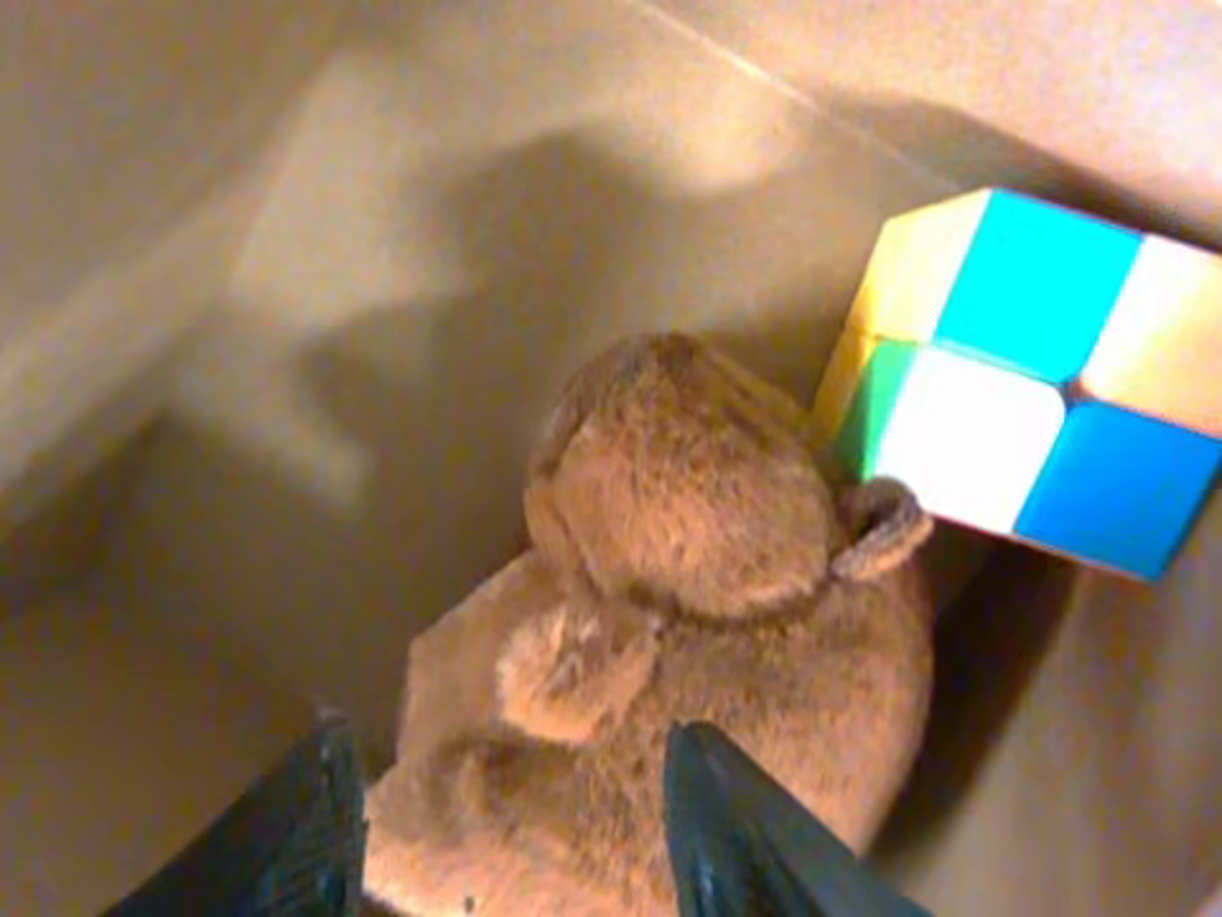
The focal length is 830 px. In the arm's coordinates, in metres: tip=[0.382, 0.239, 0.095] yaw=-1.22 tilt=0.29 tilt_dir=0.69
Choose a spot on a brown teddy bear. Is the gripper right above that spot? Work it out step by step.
Brown teddy bear: at (714, 597)
Where the gripper would land: (540, 665)
Error right in the picture ≈ 0.026 m
Error up in the picture ≈ 0.009 m
Picture right, in the arm's axes = (cos(yaw), sin(yaw)) = (cos(-1.22), sin(-1.22)) = (0.344, -0.939)
Picture up, in the arm's axes = (-sin(yaw), cos(yaw)) = (0.939, 0.344)
Move = error right * picture right + error up * picture up = 0.026 * (0.344, -0.939) + 0.009 * (0.939, 0.344) = (0.017, -0.021) m
Goal = tip + move = (0.382, 0.239) + (0.017, -0.021) = (0.399, 0.218) m
Distance to move = sqrt(0.017^2 + (-0.021)^2) = 0.027 m
Lined up (within 0.02 m)? 0.027 >= 0.02, so no
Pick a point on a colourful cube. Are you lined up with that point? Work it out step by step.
Colourful cube: at (1052, 360)
Where the gripper would land: (540, 665)
Error right in the picture ≈ 0.078 m
Error up in the picture ≈ 0.044 m
Picture right, in the arm's axes = (cos(yaw), sin(yaw)) = (cos(-1.22), sin(-1.22)) = (0.344, -0.939)
Picture up, in the arm's axes = (-sin(yaw), cos(yaw)) = (0.939, 0.344)
Move = error right * picture right + error up * picture up = 0.078 * (0.344, -0.939) + 0.044 * (0.939, 0.344) = (0.068, -0.058) m
Goal = tip + move = (0.382, 0.239) + (0.068, -0.058) = (0.450, 0.181) m
Distance to move = sqrt(0.068^2 + (-0.058)^2) = 0.089 m
Lined up (within 0.02 m)? 0.089 >= 0.02, so no
